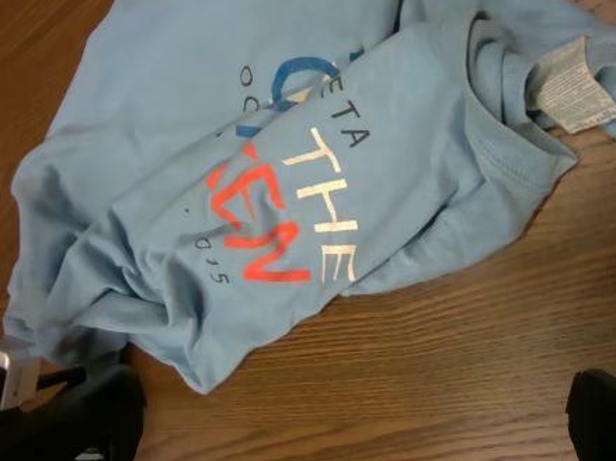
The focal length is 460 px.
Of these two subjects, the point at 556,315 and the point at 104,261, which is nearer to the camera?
the point at 556,315

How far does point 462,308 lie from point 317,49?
0.179 meters

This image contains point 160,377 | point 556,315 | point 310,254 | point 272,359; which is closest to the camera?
point 556,315

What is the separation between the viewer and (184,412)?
396 millimetres

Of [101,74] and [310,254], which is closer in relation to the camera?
[310,254]

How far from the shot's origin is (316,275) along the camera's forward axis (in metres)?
0.290

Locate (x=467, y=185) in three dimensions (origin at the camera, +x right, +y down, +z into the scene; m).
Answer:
(0.080, -0.022, 0.219)

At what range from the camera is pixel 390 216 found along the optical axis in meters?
0.248

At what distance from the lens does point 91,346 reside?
1.385 ft

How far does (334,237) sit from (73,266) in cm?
24.2

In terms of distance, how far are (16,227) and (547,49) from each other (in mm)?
504

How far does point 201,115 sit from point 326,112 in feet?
0.418

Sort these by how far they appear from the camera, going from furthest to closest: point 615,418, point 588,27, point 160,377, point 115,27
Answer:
point 160,377, point 115,27, point 588,27, point 615,418

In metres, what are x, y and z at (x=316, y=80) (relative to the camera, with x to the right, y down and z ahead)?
(0.006, -0.094, 0.284)

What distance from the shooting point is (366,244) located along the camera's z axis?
260 mm

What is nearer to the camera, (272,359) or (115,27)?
(272,359)

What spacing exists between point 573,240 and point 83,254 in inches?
14.23

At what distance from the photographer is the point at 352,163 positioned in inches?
9.81

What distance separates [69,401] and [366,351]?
0.764 ft

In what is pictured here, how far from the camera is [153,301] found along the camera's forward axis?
0.377 metres

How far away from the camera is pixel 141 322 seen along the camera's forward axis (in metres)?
0.365

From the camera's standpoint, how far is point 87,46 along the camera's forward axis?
0.388m

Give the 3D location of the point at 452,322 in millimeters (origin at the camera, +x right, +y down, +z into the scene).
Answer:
(85, 54, 259)
